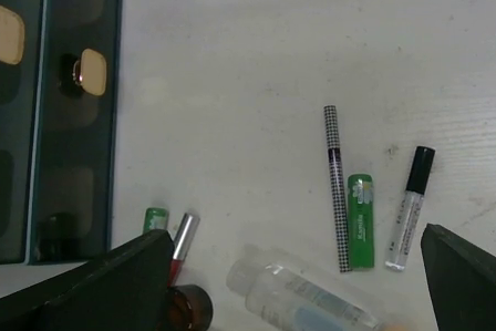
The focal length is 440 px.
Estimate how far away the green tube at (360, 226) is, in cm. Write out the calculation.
True size ≈ 6.8 cm
Opposite edges: (359, 174), (361, 268)
Apparent size = √((361 − 359)² + (268 − 174)²) = 94 px
Distance from the camera = focal length × true size ÷ apparent size = 440 × 6.8 ÷ 94 = 31.8 cm
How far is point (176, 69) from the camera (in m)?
0.41
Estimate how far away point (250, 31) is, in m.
0.38
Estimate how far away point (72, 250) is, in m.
0.36
